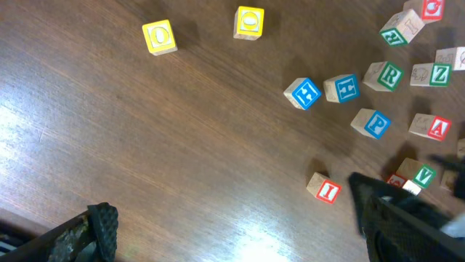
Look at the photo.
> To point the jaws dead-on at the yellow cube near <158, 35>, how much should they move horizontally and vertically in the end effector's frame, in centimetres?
left: 8 centimetres and up: 5 centimetres
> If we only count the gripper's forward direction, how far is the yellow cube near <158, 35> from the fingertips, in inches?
roughly 8 inches
